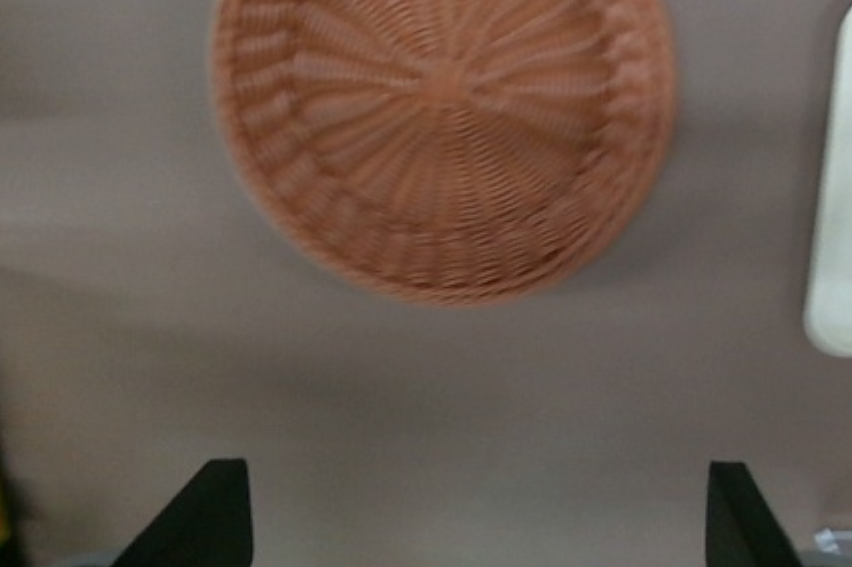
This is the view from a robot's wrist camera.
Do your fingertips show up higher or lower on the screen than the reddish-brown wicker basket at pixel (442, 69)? lower
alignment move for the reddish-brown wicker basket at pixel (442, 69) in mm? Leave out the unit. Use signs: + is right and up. (-53, 95)
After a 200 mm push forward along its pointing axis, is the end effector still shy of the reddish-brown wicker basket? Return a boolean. true
